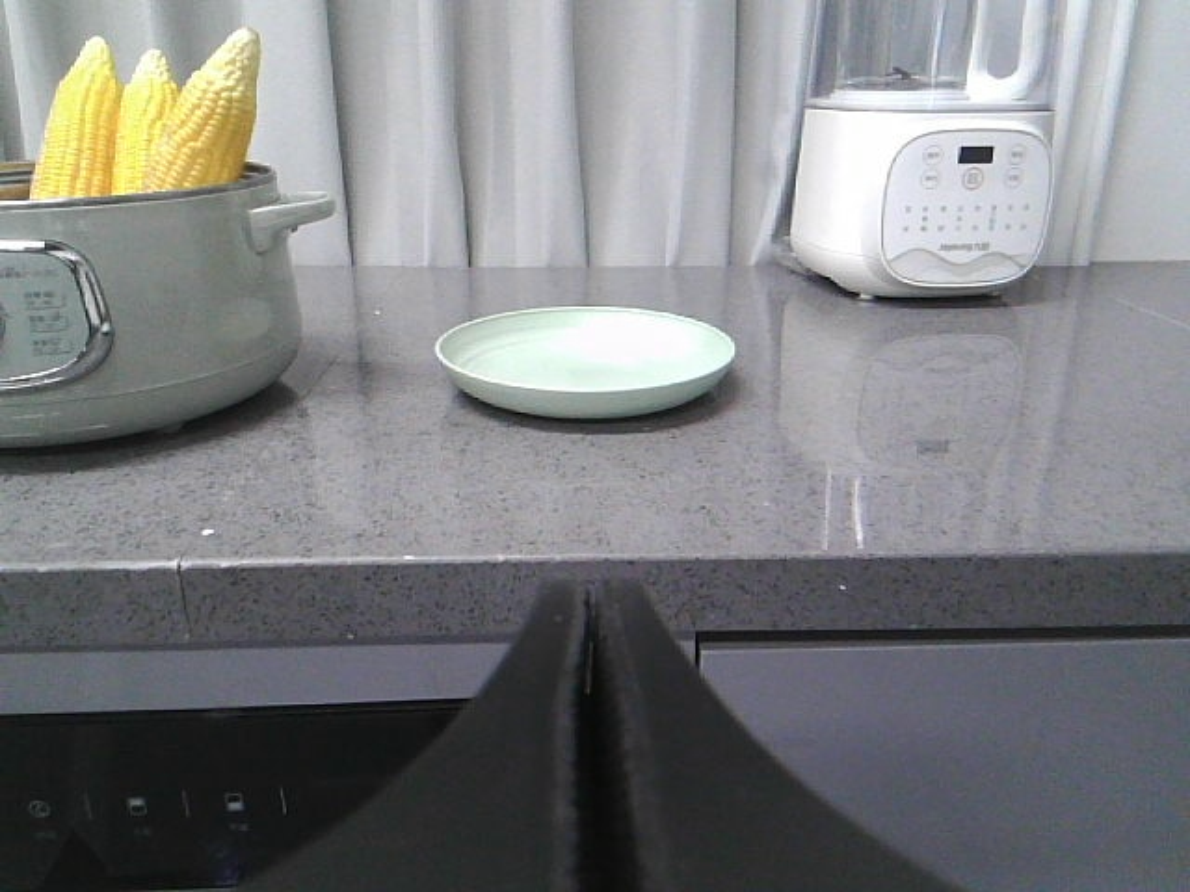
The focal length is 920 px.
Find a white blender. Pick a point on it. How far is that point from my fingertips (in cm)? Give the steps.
Where the fingertips would meet: pixel (596, 647), depth ≈ 12.0 cm
White blender: pixel (923, 184), depth ≈ 77.6 cm
Ahead = object depth − fingertip depth = 77.6 − 12.0 = 65.6 cm
Right of the fingertips ≈ 27.3 cm
Down from the fingertips ≈ -22.4 cm
Total distance = √(ahead² + right² + down²) = √(65.6² + 27.3² + (-22.4)²) = 74.5 cm
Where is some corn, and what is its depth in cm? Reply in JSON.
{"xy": [71, 168], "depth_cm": 59.3}
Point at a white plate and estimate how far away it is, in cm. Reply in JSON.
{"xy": [551, 361], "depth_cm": 65.1}
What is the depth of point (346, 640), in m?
0.428
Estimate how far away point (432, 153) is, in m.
0.955
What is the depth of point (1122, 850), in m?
0.489
